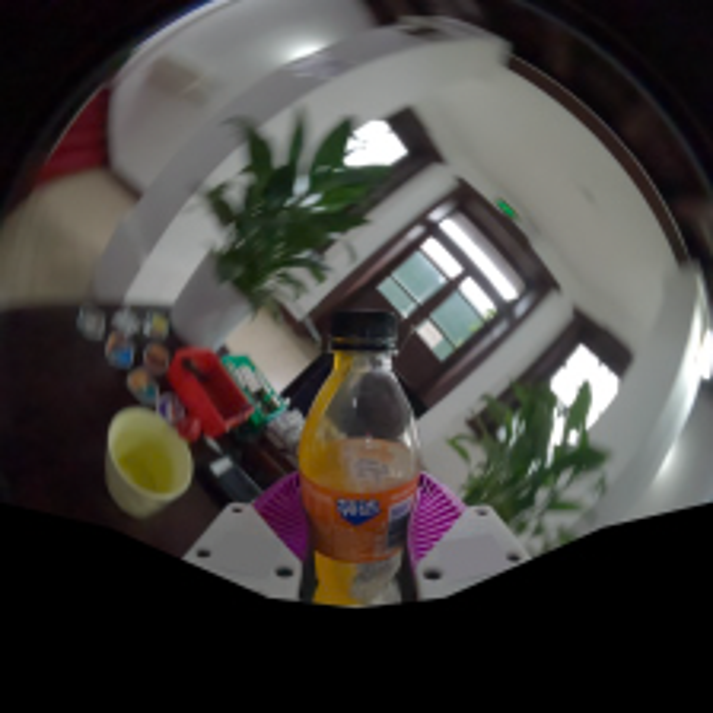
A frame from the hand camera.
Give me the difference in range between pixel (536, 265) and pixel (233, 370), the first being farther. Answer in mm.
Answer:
2301 millimetres
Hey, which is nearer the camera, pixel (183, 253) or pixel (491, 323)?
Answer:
Pixel (183, 253)
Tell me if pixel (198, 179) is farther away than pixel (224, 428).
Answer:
Yes
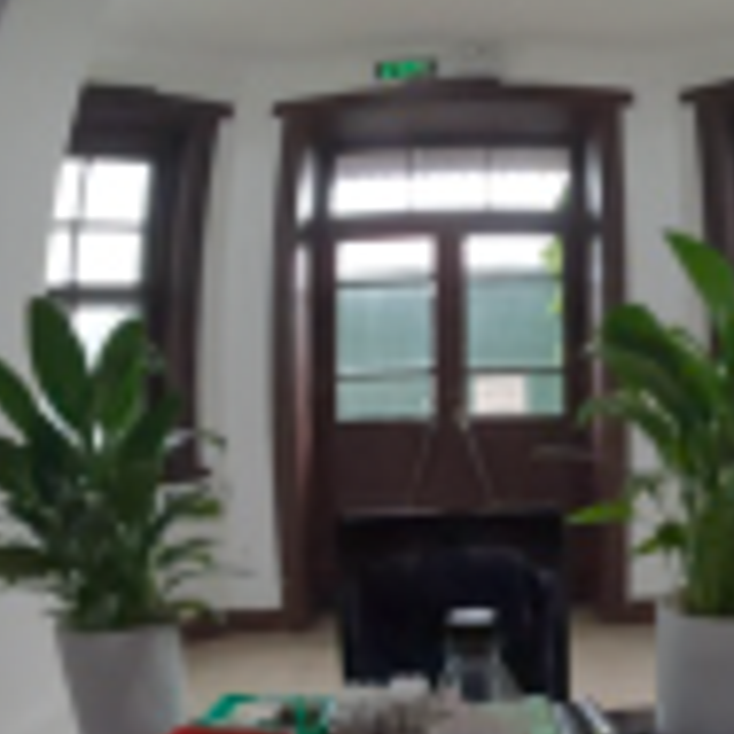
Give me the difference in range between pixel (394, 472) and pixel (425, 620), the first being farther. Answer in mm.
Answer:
2759 millimetres
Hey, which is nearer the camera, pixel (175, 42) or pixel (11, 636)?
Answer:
Pixel (11, 636)
